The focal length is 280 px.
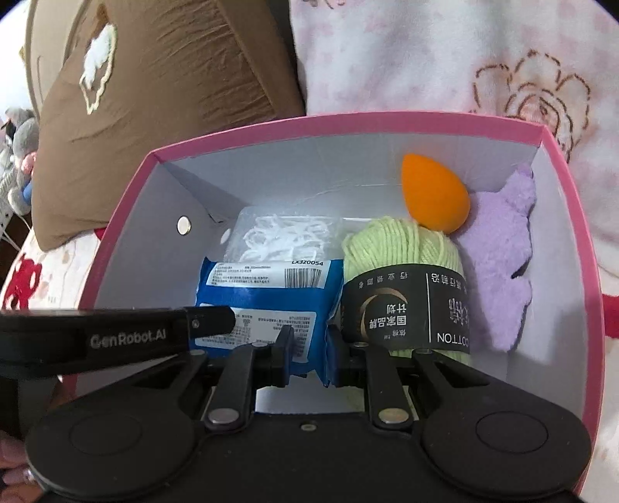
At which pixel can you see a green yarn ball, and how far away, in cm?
(402,248), 14.0 cm

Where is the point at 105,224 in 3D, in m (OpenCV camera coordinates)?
(-0.302, -0.066, 0.352)

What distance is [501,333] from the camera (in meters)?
0.141

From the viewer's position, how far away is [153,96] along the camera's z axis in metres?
0.209

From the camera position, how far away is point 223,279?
0.208m

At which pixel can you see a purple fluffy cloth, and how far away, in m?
(503, 255), 0.144 m

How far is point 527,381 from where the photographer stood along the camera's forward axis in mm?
122

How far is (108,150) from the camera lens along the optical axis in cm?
26.3

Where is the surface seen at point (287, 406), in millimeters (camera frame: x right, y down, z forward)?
(-14, 97, 186)

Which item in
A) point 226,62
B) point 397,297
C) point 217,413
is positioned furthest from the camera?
point 226,62

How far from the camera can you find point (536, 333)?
0.123m

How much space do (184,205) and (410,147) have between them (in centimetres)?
19.3

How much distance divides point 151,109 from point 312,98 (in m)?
0.155

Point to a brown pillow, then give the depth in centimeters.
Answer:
[155,89], 20.3 centimeters

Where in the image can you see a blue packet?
(271, 306)

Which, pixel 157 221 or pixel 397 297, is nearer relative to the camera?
pixel 397 297

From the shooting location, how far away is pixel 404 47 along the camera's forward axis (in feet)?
0.457

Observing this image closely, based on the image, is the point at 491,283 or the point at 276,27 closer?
the point at 491,283

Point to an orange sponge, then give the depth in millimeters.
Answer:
(433, 194), 147 millimeters

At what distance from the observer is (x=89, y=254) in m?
0.359

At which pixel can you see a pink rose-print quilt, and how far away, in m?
(445,54), 0.128 m

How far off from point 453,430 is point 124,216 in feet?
0.748

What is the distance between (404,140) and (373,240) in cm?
6.1
